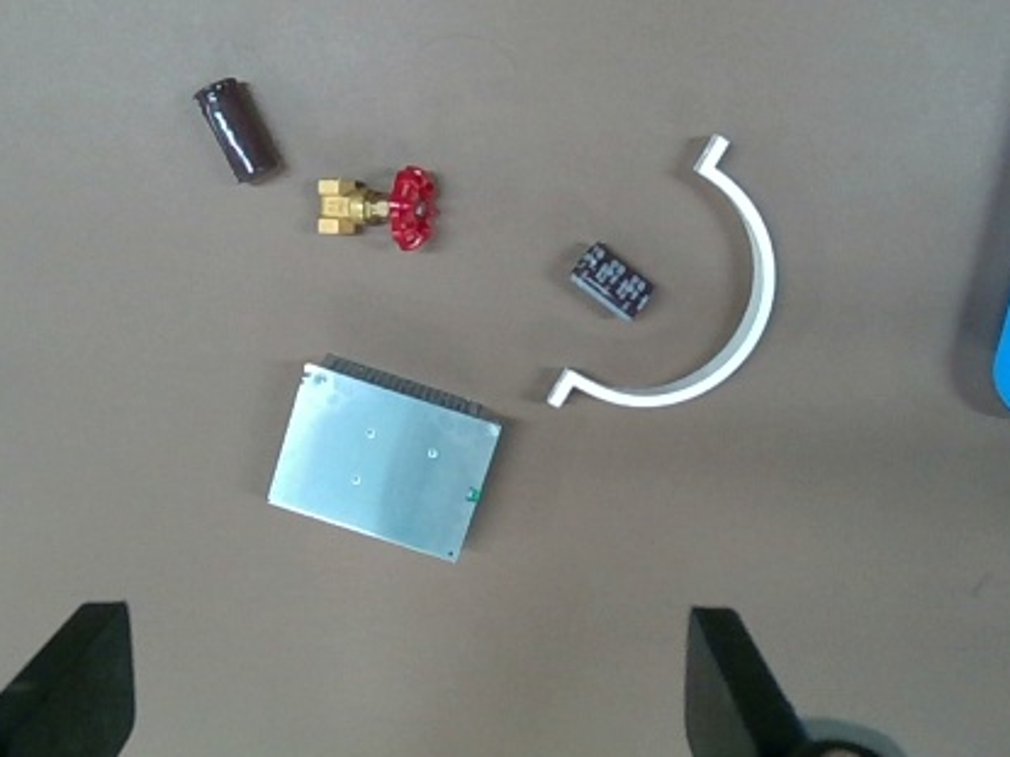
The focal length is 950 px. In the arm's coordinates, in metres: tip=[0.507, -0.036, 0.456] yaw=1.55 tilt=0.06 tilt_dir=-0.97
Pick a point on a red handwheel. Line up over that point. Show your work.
Red handwheel: at (414, 200)
Going straight down, the gripper lands at: (489, 309)
Error right in the picture ≈ -0.044 m
Error up in the picture ≈ 0.072 m
Picture right, in the arm's axes = (cos(yaw), sin(yaw)) = (cos(1.55), sin(1.55)) = (0.021, 1.000)
Picture up, in the arm's axes = (-sin(yaw), cos(yaw)) = (-1.000, 0.021)
Move = error right × picture right + error up × picture up = -0.044 × (0.021, 1.000) + 0.072 × (-1.000, 0.021) = (-0.073, -0.042) m
New position = tip + move = (0.507, -0.036) + (-0.073, -0.042) = (0.434, -0.078) m
Length of the move = √((-0.073)² + (-0.042)²) = 0.084 m
Lined up before the move (within 0.02 m)? 0.084 ≥ 0.02, so no
